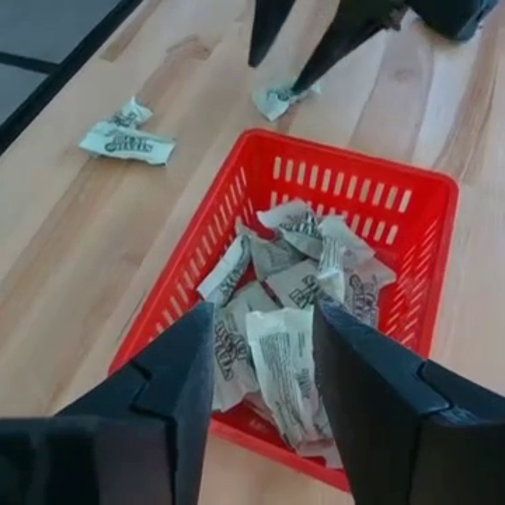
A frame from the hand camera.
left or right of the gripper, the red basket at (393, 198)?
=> Right for the red basket at (393, 198).
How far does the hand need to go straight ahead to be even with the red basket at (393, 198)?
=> 13.9 centimetres or so.
